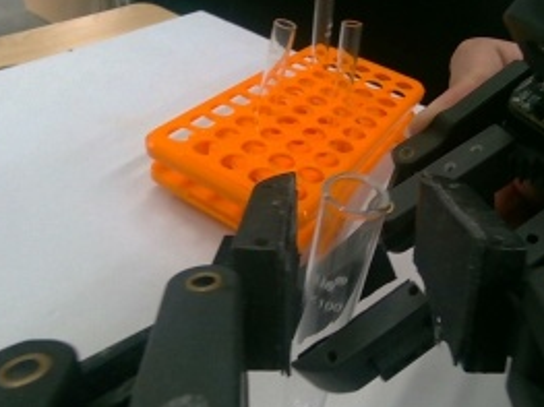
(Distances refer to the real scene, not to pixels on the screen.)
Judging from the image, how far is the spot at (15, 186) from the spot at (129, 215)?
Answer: Around 3.2 inches.
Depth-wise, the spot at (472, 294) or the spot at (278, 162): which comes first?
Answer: The spot at (472, 294), it seems.
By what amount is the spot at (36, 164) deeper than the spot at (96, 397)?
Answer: Something like 10.7 inches.
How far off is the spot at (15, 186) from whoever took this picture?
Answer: Close to 12.7 inches.
